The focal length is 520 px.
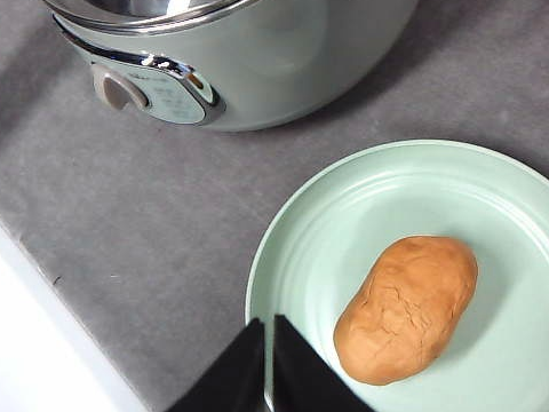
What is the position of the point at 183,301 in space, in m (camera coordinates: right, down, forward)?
(-0.064, 0.067, 0.361)

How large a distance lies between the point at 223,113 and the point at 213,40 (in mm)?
67

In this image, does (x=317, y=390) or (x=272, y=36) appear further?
(x=272, y=36)

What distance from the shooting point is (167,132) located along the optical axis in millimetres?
408

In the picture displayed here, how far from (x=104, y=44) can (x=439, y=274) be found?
218 mm

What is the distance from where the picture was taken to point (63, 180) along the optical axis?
1.400 feet

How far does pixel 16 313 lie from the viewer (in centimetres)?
40.1

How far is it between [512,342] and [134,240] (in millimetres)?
262

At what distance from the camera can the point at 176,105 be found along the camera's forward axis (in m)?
0.32

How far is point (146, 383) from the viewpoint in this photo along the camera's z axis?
13.80 inches

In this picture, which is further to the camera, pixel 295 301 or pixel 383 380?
pixel 295 301

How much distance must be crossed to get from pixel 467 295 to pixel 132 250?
0.24 m

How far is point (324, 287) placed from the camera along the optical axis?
32.8 cm

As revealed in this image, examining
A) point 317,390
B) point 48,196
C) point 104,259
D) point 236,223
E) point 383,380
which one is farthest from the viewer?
point 48,196

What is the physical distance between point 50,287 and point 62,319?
0.03 m

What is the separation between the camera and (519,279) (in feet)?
0.96

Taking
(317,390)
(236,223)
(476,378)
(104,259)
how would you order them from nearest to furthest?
(317,390) < (476,378) < (236,223) < (104,259)

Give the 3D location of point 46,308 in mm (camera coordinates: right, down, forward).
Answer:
(-174, 78, 394)

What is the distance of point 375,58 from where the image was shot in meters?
0.33

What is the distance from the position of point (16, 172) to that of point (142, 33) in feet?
0.80

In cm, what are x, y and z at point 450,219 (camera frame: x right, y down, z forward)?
(10.6, 0.8, 31.6)

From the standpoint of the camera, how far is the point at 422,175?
0.32 m

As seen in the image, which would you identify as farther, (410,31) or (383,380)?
(410,31)
